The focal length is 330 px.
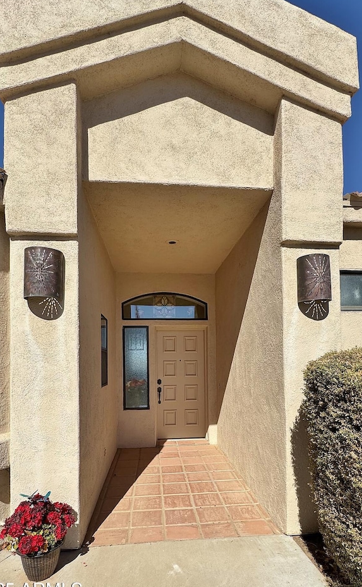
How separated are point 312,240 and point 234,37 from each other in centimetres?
241

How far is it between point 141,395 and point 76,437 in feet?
12.6

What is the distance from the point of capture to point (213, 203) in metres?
4.18

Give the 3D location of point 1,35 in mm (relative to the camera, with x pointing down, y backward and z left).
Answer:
(-2607, -3254, 1814)

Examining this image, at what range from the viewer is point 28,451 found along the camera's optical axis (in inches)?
127

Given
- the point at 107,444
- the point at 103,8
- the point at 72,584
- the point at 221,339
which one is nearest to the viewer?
the point at 72,584

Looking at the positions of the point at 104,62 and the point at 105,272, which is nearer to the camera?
the point at 104,62

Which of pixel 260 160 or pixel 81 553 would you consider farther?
pixel 260 160

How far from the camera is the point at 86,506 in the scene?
357 centimetres

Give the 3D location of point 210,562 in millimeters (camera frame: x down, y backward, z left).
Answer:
(2543, -3118, -274)

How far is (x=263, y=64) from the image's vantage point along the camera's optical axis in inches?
144

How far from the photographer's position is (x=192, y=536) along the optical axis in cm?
352

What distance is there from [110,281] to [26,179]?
310 cm

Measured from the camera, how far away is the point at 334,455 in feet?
9.34

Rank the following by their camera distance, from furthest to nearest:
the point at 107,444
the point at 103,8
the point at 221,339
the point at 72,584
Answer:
the point at 221,339, the point at 107,444, the point at 103,8, the point at 72,584

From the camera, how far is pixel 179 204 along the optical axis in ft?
13.6

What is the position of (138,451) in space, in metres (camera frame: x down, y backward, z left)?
(3.11, -6.42, 0.85)

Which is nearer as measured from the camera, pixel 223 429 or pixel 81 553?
pixel 81 553

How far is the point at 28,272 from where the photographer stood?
10.5 feet

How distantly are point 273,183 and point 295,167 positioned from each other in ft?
0.97

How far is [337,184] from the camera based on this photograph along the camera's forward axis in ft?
12.4

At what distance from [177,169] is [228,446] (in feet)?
15.6

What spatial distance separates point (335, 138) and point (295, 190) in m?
0.81
